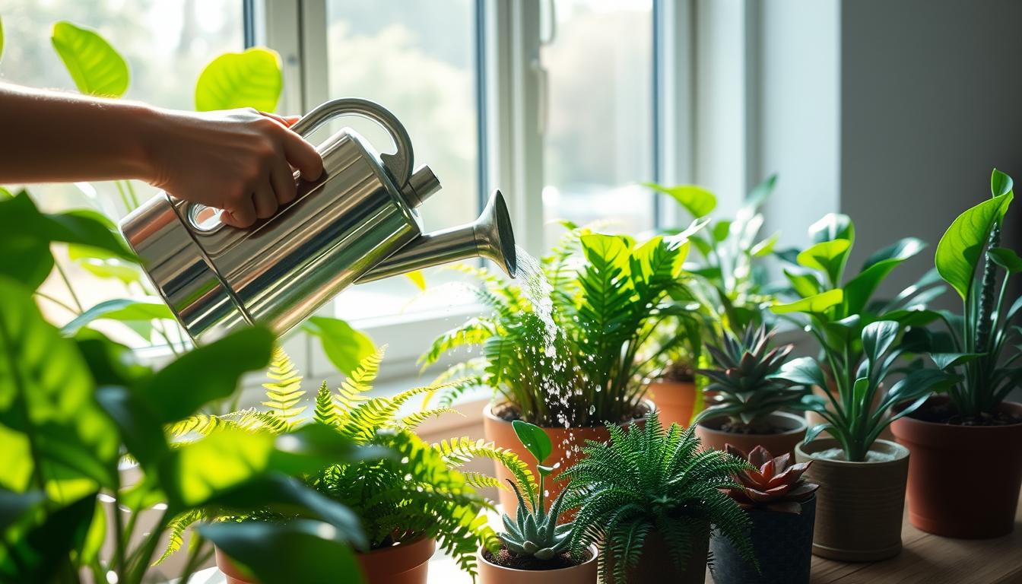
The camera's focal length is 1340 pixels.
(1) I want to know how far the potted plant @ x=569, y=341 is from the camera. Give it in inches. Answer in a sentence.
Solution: The potted plant @ x=569, y=341 sits 45.4 inches from the camera.
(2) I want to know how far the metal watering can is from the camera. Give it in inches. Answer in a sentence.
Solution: The metal watering can sits 34.6 inches from the camera.
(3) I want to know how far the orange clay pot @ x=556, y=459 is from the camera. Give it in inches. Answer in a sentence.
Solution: The orange clay pot @ x=556, y=459 sits 43.0 inches from the camera.
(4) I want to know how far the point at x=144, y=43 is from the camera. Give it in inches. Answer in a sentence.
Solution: The point at x=144, y=43 sits 54.2 inches from the camera.
